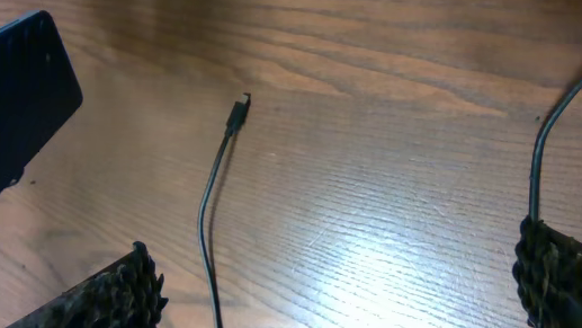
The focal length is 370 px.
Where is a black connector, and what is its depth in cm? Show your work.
Location: (239, 115)
Opposite edges: (229, 134), (248, 93)
Size in pixels = √((248 − 229)² + (134 − 93)²) = 45 px
True size ≈ 3.7 cm
Distance = focal length × true size ÷ size in pixels = 370 × 3.7 ÷ 45 = 30.4 cm
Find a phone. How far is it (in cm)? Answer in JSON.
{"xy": [24, 88], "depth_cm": 23.2}
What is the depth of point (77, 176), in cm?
39.3
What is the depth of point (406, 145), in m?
0.246
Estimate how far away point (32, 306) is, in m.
0.429
